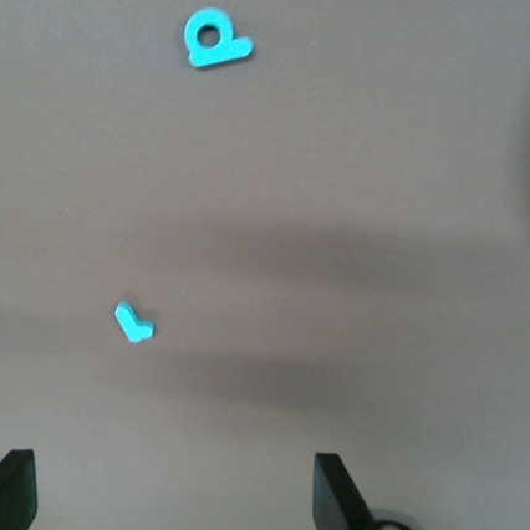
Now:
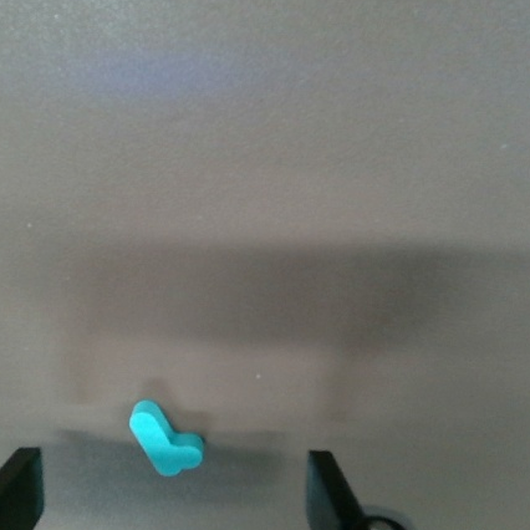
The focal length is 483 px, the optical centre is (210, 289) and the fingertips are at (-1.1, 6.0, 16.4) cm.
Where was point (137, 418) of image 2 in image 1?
[119, 310]
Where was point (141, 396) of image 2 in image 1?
[121, 299]
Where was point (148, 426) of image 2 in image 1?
[124, 315]
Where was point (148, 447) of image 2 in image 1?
[124, 325]
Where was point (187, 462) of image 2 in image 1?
[144, 335]
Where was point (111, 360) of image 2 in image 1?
[106, 279]
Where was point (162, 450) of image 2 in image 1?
[131, 328]
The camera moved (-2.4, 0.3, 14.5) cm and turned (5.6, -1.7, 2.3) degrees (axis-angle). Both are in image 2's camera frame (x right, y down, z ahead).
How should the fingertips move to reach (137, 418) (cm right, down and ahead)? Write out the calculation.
Same point in image 1: (119, 310)
Lens distortion: small
Without the rotation = (119, 310) rotated by (-5.6, 1.7, -2.3) degrees = (135, 361)
Disparity in y = 361 − 418 = -57 px
Pixels from centre = 361 − 289 = 72 px
Depth = (focal length × move down − pixels from centre × move ahead) / disparity = (483 × 0.3 − 72 × 14.5) / (-57) = (144.9 − 1044) / (-57) = -899.1 / (-57) = 15.8 cm
Right of the camera = (x − centre x) × depth / focal length = (137 − 210) × 15.8 / 483 = -2.4 cm
Down from the camera = (y − centre y) × depth / focal length = (418 − 289) × 15.8 / 483 = 4.2 cm
Offset = (right, down, depth) − fingertips = (-2.4, 4.2, 15.8) − (-1.1, 6.0, 16.4) = (-1.3, -1.8, -0.6) cm
Between the fingers? no
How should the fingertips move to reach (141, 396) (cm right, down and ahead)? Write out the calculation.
Same point in image 1: (121, 299)
Lens distortion: small
Without the rotation = (121, 299) rotated by (-5.6, 1.7, -2.3) degrees = (137, 350)
Disparity in y = 350 − 396 = -46 px
Pixels from centre = 350 − 289 = 61 px
Depth = (focal length × move down − pixels from centre × move ahead) / disparity = (483 × 0.3 − 61 × 14.5) / (-46) = (144.9 − 884.5) / (-46) = -739.6 / (-46) = 16.1 cm
Right of the camera = (x − centre x) × depth / focal length = (141 − 210) × 16.1 / 483 = -2.3 cm
Down from the camera = (y − centre y) × depth / focal length = (396 − 289) × 16.1 / 483 = 3.6 cm
Offset = (right, down, depth) − fingertips = (-2.3, 3.6, 16.1) − (-1.1, 6.0, 16.4) = (-1.2, -2.4, -0.3) cm
Between the fingers? no
